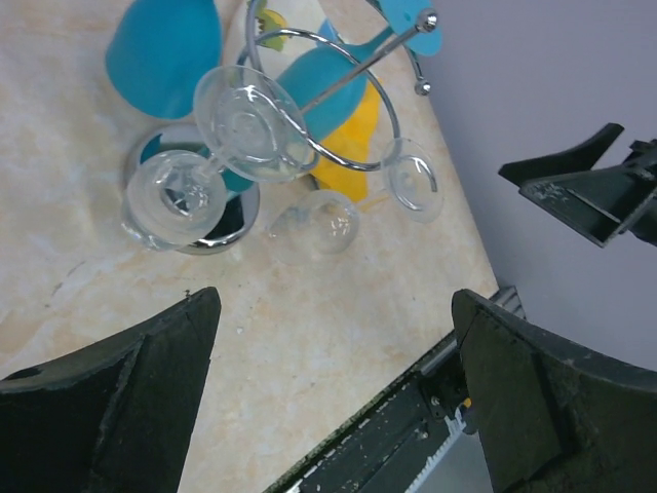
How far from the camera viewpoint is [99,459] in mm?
76

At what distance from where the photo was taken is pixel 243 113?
0.22m

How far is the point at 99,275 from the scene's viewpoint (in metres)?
0.36

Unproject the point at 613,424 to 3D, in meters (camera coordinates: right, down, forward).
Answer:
(0.044, 0.028, 0.063)

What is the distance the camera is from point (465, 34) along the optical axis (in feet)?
2.68

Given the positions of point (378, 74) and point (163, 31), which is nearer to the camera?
point (163, 31)

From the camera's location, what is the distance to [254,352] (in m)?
0.45

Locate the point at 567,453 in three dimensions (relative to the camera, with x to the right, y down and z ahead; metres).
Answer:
(0.044, 0.039, 0.075)

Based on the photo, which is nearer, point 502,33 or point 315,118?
point 315,118

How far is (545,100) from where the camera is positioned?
2.456ft

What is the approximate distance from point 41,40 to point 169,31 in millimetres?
184

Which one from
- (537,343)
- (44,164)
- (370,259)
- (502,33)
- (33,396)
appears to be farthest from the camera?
(502,33)

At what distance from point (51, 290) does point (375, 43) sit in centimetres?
35.0

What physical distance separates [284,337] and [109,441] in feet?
1.33

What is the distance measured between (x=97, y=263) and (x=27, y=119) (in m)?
0.14

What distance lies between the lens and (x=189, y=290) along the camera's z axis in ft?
1.36

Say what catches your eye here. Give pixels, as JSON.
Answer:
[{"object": "clear wine glass", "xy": [253, 123]}]

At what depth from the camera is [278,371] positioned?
0.46 m
